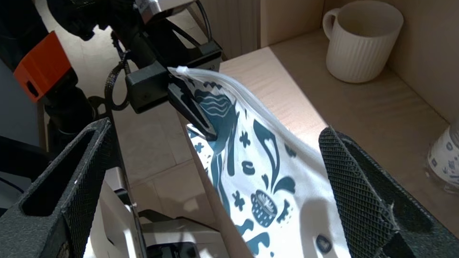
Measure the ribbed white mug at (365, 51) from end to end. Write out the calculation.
Physical size ≈ 12.5 cm
Edges: (361, 0), (368, 80)
Size in pixels = √((368 − 361)² + (80 − 0)²) = 80 px
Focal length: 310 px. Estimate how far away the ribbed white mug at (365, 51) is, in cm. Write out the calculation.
Distance from the camera = focal length × physical size / size in pixels = 310 × 12.5 / 80 = 48.4 cm
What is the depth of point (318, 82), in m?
0.52
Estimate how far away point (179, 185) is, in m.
1.21
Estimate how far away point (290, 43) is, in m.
0.58
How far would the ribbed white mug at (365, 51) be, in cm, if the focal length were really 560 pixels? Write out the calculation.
Distance from the camera = focal length × physical size / size in pixels = 560 × 12.5 / 80 = 87.5 cm
